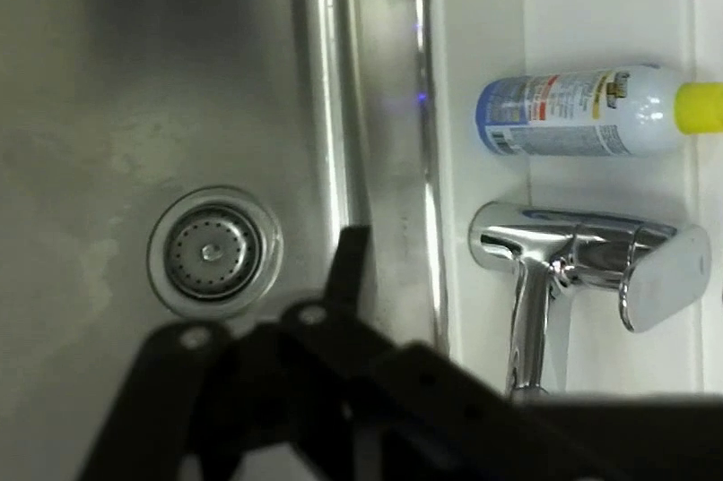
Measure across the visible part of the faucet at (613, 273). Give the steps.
Physical size ≈ 13.7 cm
Edge pixels: (515, 300), (709, 249)
Size in pixels = √((709 - 515)² + (300 - 249)²) = 201 px
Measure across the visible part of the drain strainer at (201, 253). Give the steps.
Physical size ≈ 11.3 cm
Edge pixels: (148, 253), (281, 253)
Size in pixels = 281 - 148 = 133 px
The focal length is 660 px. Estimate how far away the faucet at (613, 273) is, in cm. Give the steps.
Distance from the camera = focal length · physical size / size in pixels = 660 · 13.7 / 201 = 45.0 cm
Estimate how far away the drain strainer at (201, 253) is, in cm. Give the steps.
Distance from the camera = focal length · physical size / size in pixels = 660 · 11.3 / 133 = 56.1 cm
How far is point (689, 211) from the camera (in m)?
0.502
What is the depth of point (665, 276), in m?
0.441
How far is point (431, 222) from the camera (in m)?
0.556
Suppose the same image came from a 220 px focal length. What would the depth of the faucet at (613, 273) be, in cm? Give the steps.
Distance from the camera = focal length · physical size / size in pixels = 220 · 13.7 / 201 = 15.0 cm
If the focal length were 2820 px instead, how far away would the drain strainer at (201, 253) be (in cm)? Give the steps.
Distance from the camera = focal length · physical size / size in pixels = 2820 · 11.3 / 133 = 239.6 cm
